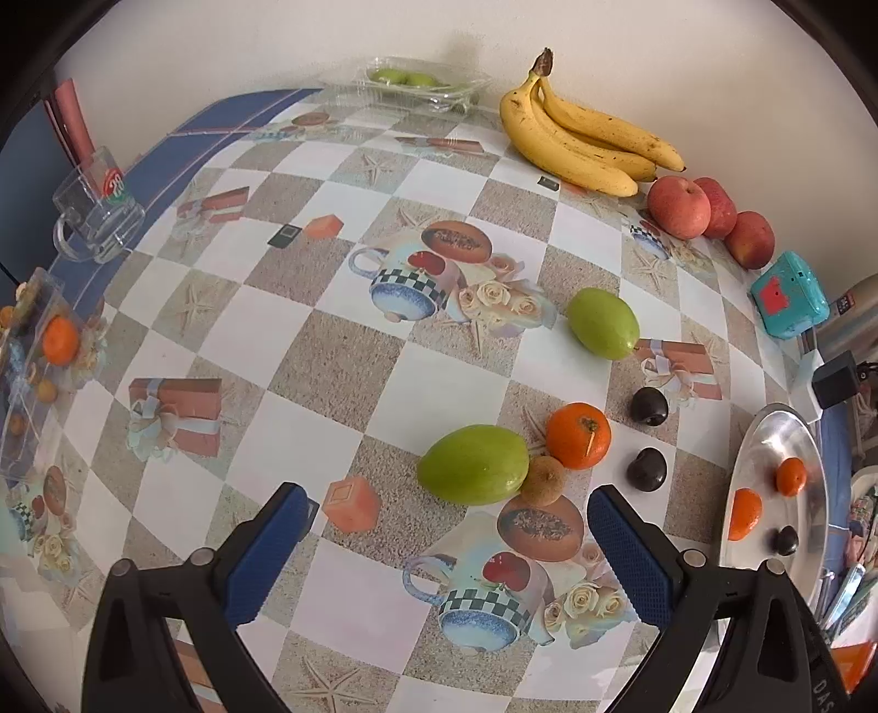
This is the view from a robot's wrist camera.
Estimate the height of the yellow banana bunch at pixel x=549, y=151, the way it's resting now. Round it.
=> It stands 2 inches high.
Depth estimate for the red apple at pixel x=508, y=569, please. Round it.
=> I'd say 6 inches.
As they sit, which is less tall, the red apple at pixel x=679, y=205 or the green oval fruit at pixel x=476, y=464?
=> The green oval fruit is less tall.
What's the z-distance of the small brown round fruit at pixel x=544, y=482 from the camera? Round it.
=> Its depth is about 6 inches.
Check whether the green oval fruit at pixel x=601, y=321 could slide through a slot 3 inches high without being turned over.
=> Yes.
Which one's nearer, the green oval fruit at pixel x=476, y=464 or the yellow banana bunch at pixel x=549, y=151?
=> Should be the green oval fruit.
